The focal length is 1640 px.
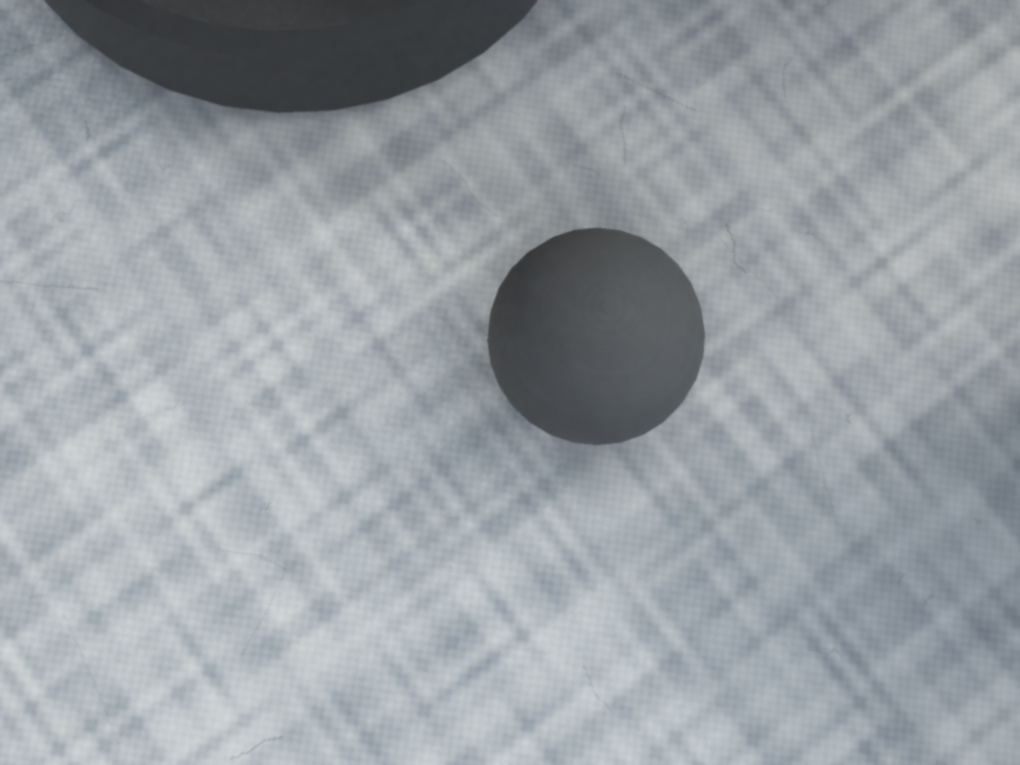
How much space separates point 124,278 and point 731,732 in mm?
156

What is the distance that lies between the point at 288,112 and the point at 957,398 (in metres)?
0.15

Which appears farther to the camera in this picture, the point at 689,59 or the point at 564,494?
the point at 689,59

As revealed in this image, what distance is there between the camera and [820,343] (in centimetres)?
34.9

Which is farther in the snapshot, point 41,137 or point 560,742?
point 41,137

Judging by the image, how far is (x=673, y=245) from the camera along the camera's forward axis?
0.35 metres

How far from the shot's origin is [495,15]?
343 millimetres

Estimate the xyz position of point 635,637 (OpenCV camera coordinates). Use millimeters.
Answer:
(25, 52, 332)

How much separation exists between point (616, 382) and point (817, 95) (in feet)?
0.32

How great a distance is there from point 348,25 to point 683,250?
3.39 inches

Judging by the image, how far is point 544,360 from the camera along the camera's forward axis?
1.004 feet

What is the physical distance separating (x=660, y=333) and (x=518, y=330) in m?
0.03

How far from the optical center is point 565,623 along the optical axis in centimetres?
33.2

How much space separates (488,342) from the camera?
0.32 m

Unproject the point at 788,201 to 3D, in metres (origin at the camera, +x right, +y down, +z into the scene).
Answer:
(0.060, -0.039, 0.357)

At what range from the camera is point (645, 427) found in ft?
1.04

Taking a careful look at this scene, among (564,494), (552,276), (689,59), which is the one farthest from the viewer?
(689,59)

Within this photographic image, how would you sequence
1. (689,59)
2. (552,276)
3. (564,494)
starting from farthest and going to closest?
(689,59) → (564,494) → (552,276)

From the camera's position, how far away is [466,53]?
35.0 centimetres

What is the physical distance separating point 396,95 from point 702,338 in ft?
0.29

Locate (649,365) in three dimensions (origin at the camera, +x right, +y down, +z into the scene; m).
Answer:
(0.026, -0.003, 0.306)

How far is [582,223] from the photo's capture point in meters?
0.35
